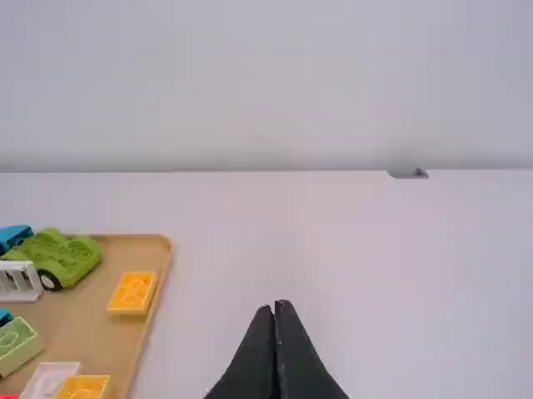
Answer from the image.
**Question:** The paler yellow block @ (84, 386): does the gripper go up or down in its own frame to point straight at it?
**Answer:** down

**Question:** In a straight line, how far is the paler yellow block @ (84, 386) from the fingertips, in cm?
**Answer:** 21.9 centimeters

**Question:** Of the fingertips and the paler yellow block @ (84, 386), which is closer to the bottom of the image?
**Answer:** the paler yellow block @ (84, 386)

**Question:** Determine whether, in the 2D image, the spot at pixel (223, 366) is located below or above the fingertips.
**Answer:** below

